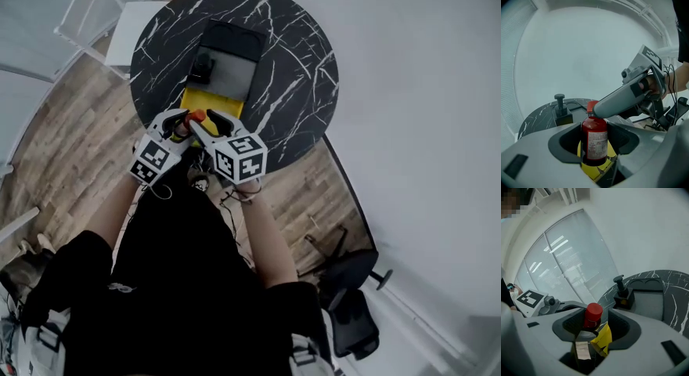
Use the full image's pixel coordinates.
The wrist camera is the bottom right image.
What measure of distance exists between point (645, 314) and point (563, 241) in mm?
1534

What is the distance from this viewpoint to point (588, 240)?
95.9 cm

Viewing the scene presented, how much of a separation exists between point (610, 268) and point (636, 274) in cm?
70.5

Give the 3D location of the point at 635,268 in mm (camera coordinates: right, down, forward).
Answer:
(644, -217, 735)

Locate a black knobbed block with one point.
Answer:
(621,292)

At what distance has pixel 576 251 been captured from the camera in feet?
3.410

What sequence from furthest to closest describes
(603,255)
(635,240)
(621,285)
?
(603,255) → (635,240) → (621,285)

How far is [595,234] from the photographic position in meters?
0.914

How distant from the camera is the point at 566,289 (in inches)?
51.90

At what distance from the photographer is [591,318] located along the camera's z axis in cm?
8.2

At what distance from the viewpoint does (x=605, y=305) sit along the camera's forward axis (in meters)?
0.382

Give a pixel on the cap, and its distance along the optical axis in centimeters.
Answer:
(593, 314), 8.3 centimeters

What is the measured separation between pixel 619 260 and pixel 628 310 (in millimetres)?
1036

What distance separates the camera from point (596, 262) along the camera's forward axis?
1.119 metres

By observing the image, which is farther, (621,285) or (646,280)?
(646,280)

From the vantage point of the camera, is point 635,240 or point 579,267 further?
point 579,267

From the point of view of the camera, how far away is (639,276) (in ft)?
1.432

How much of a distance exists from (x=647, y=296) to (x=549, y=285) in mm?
1844

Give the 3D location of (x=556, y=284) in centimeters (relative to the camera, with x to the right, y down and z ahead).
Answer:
(-99.3, 5.4, 127.1)
